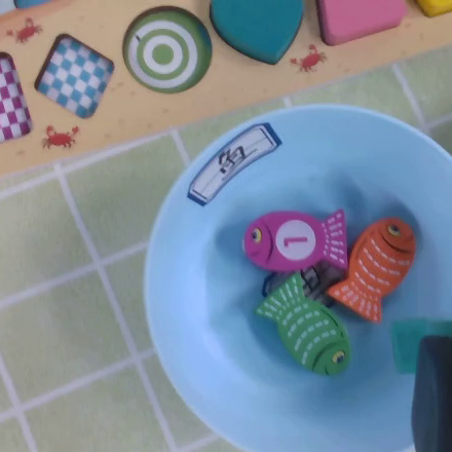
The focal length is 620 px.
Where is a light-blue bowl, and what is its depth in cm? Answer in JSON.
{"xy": [353, 159], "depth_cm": 24.1}
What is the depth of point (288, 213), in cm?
24.2
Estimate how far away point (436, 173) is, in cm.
22.4
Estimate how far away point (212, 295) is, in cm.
24.8
